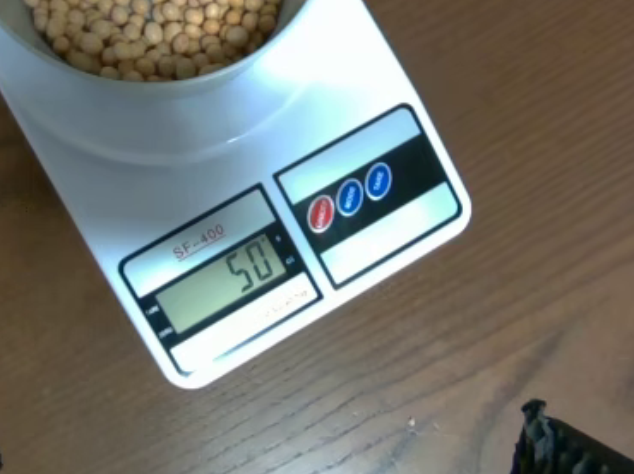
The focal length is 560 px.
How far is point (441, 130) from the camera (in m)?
0.261
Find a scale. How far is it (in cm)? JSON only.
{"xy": [256, 180], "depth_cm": 23.0}
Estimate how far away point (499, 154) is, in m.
0.263
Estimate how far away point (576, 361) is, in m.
0.258
